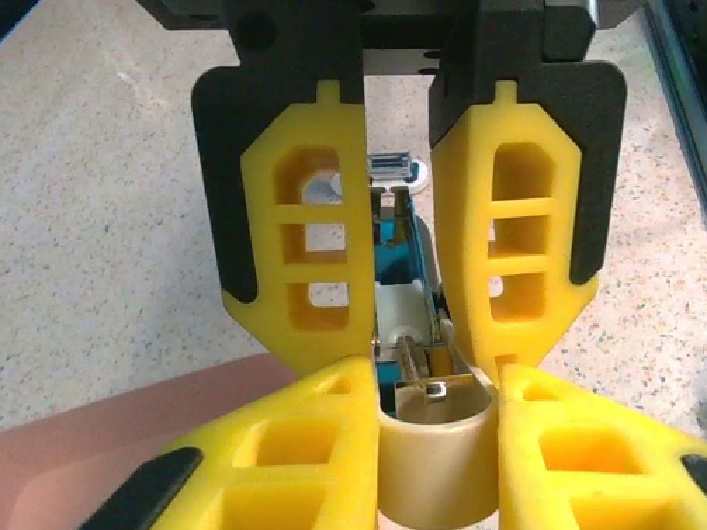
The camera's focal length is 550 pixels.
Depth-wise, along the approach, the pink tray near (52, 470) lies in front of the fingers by 12.2 cm.
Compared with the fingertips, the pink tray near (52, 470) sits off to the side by 20.8 cm to the left.
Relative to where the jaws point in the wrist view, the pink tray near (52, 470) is 19.2 cm down.
